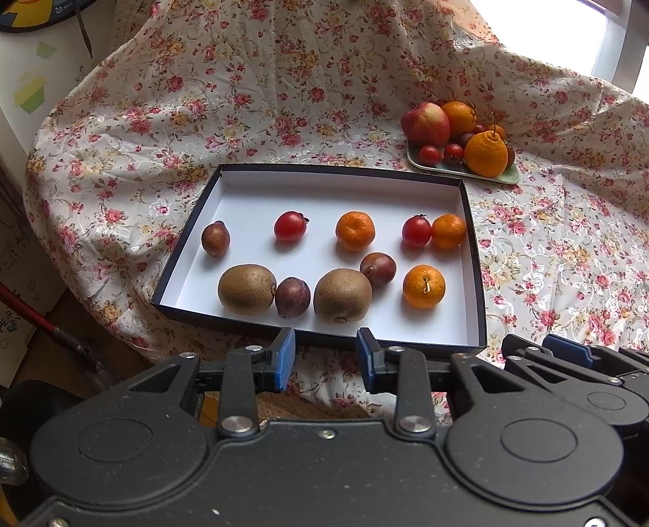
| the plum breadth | 1.3 in |
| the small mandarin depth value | 11.8 in |
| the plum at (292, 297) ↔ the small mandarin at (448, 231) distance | 6.8 in |
